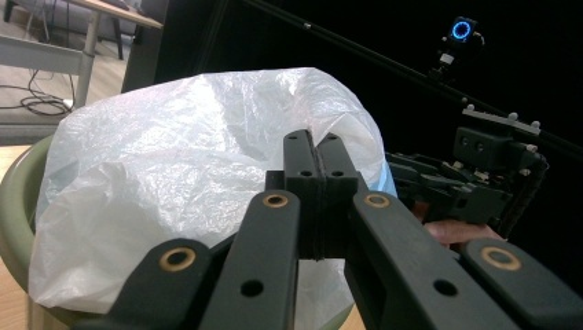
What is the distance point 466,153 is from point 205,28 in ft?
5.328

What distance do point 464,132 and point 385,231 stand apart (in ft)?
0.800

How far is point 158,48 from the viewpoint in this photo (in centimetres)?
165.3

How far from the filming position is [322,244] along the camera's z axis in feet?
0.291

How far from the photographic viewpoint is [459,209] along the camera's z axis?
239 mm

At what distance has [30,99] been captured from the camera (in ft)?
5.900

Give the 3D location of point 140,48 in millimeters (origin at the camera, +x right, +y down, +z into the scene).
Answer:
(-934, -725, 1853)

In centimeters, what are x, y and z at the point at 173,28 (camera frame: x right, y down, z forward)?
(-62.4, -73.2, 159.0)

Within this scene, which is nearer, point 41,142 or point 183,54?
point 41,142

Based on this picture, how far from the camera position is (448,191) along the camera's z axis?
0.779 ft

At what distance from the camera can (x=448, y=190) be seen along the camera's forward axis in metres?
0.237

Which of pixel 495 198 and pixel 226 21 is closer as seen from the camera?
pixel 495 198

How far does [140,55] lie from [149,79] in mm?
204

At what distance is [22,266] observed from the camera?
0.363 feet

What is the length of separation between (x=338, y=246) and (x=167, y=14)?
5.890ft

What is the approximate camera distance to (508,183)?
0.807 feet

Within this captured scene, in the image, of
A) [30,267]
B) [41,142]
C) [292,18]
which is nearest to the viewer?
[30,267]
